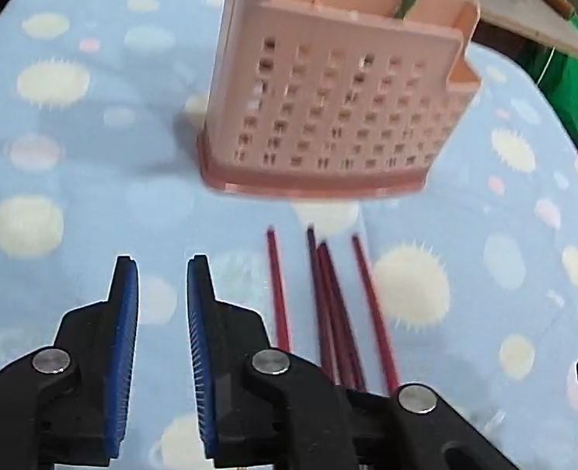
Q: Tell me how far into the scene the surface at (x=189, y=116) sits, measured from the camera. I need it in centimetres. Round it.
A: 36 cm
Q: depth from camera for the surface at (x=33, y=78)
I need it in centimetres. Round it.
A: 33 cm
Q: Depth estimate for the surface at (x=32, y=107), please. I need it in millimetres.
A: 317 mm
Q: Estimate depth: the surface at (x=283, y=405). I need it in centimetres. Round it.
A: 8 cm
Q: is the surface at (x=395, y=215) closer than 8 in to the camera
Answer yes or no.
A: no
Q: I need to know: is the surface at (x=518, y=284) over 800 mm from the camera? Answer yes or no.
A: no
